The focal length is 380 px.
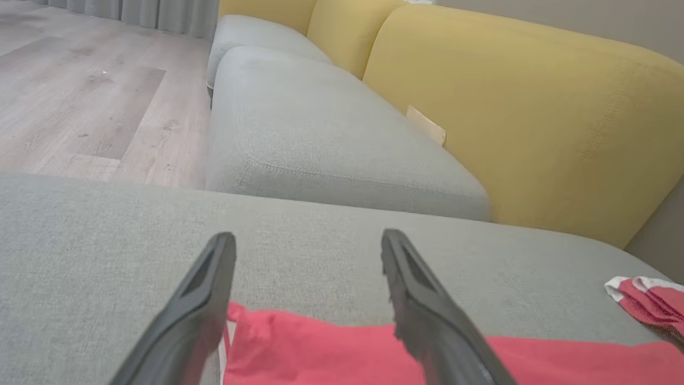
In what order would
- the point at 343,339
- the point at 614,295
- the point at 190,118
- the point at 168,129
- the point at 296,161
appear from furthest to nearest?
the point at 190,118 → the point at 168,129 → the point at 296,161 → the point at 614,295 → the point at 343,339

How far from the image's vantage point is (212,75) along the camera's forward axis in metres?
1.699

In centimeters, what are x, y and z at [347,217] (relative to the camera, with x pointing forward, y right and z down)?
(46.6, 0.5, 3.0)

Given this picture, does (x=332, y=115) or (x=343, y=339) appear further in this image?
(x=332, y=115)

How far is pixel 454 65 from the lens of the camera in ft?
3.626

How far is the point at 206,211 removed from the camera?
387 mm

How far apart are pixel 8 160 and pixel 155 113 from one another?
0.659 metres

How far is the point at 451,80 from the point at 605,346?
882mm

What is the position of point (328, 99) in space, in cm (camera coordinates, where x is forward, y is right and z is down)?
(100.3, -3.7, -24.3)

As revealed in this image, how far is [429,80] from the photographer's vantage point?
1.208 metres

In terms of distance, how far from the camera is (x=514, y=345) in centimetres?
31.4

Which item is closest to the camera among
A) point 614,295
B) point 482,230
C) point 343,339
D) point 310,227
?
point 343,339

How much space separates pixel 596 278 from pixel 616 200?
0.354m

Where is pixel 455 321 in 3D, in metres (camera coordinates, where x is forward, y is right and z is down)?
(0.074, 0.022, 0.025)

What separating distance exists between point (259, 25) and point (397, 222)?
6.702ft

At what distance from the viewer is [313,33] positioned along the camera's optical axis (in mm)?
2522

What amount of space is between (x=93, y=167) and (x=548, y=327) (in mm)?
1185

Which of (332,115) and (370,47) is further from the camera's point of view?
(370,47)

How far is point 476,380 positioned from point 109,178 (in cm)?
119.2

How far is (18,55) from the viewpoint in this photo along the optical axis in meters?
1.682

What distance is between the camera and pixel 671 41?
872mm

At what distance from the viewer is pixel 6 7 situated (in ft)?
8.163

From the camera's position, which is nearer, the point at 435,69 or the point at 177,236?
the point at 177,236
